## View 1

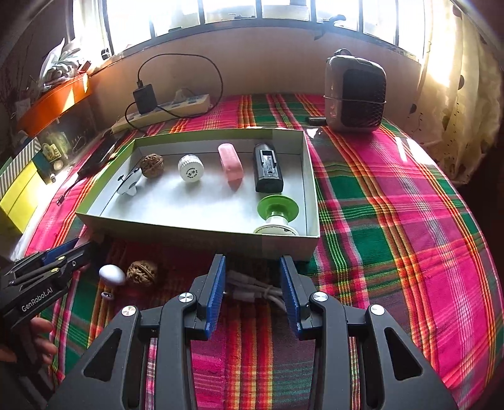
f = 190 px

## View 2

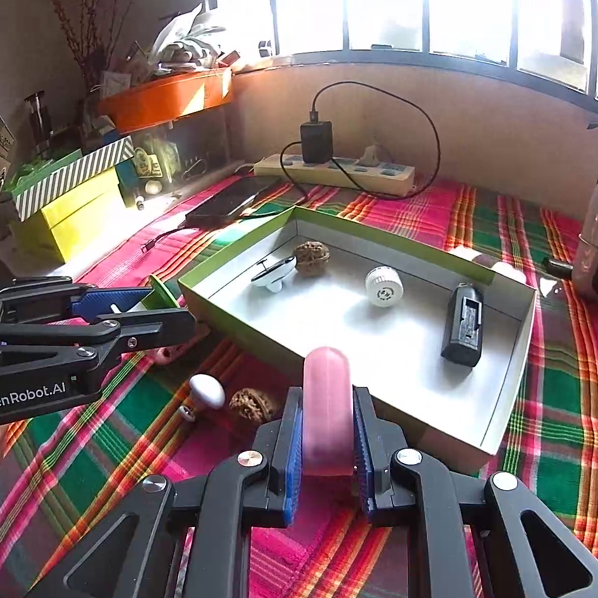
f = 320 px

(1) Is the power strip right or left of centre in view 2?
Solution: right
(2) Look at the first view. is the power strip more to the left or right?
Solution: left
